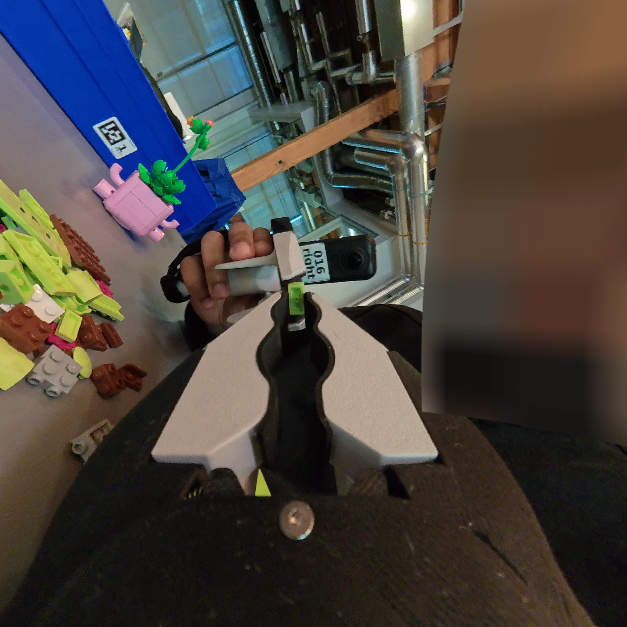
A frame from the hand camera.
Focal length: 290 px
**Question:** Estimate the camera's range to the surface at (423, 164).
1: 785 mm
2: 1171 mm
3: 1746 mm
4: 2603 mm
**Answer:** 4

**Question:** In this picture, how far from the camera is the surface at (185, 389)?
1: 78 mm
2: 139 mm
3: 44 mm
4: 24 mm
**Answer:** 1

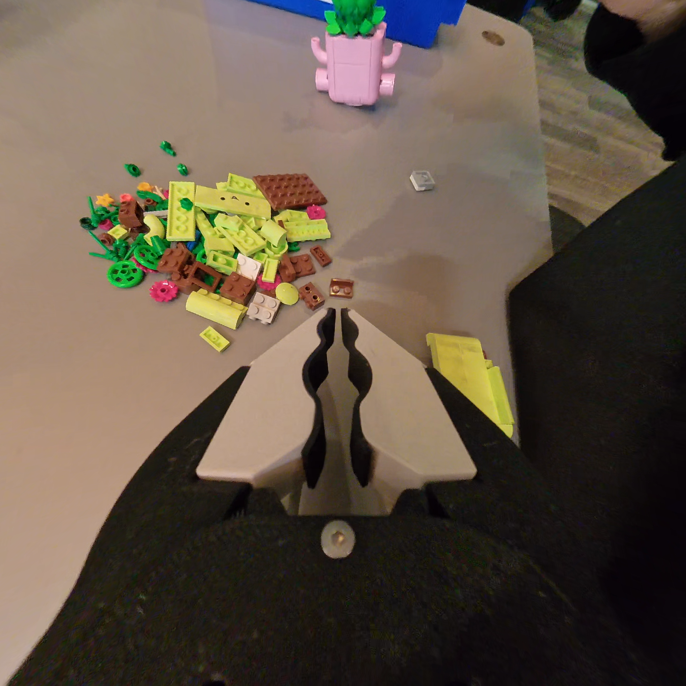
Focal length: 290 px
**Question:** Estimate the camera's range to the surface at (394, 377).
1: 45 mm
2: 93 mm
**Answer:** 2

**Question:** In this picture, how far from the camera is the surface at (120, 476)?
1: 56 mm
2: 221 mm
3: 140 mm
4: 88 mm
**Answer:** 3

